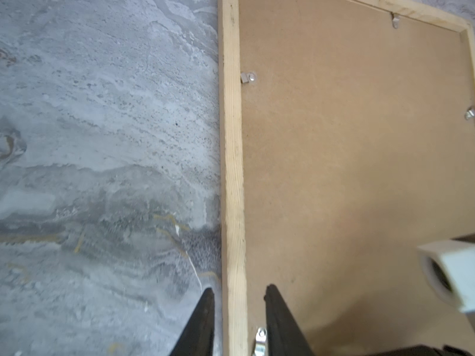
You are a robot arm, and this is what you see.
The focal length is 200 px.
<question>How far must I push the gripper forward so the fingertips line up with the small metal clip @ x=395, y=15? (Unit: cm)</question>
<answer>It's 23.1 centimetres.</answer>
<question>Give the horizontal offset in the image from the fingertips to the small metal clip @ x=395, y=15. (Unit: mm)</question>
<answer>188 millimetres right.</answer>
